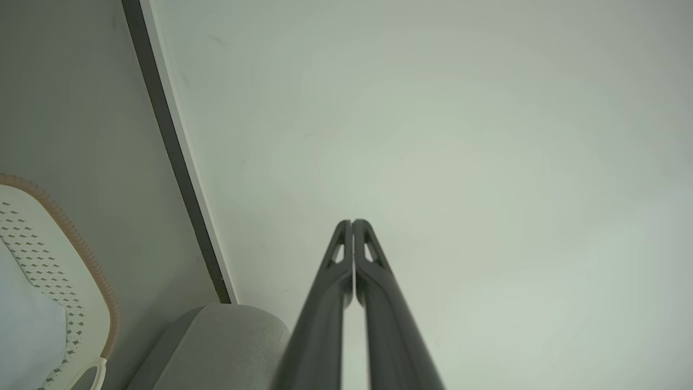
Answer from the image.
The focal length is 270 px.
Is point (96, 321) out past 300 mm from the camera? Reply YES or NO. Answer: YES
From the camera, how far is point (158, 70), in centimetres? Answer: It's about 57.9 cm away.
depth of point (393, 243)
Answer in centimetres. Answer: About 80.6 cm from the camera.
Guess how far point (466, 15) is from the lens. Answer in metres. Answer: That's 0.518 m.
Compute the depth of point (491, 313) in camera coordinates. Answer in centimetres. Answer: Around 94.4 cm.
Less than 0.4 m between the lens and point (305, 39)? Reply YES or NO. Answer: NO
